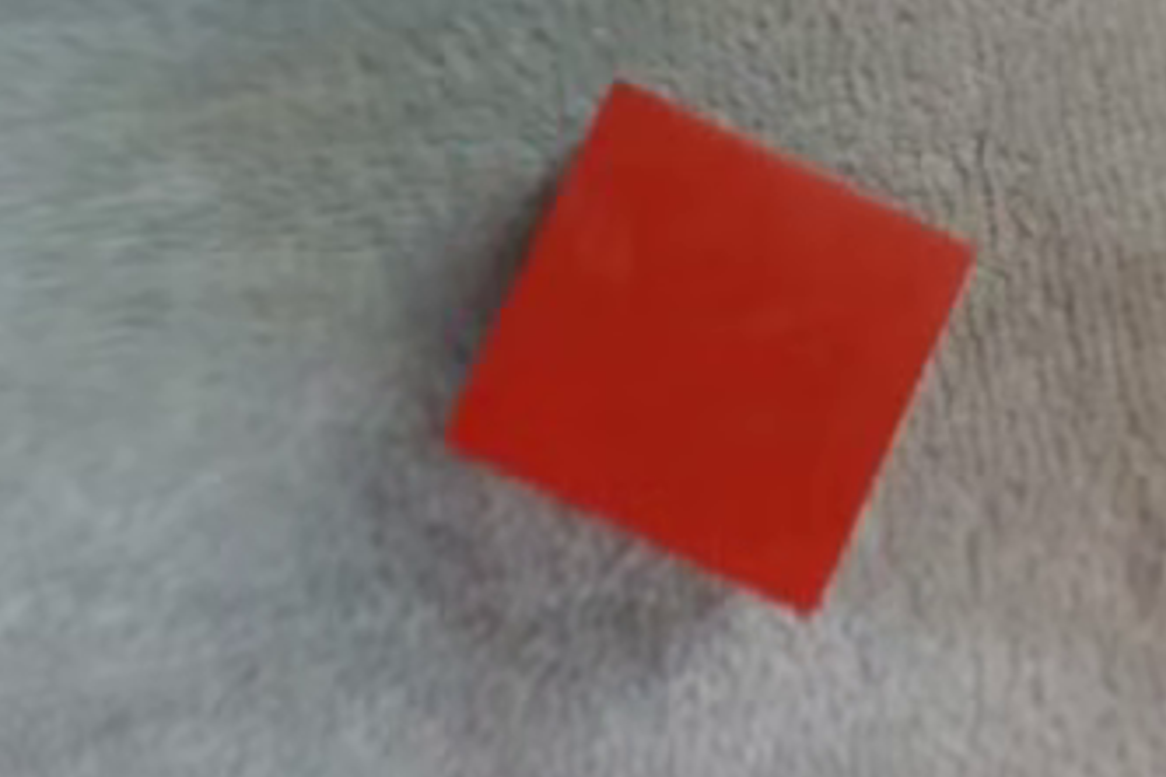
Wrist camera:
the red cube width estimate:
39 millimetres
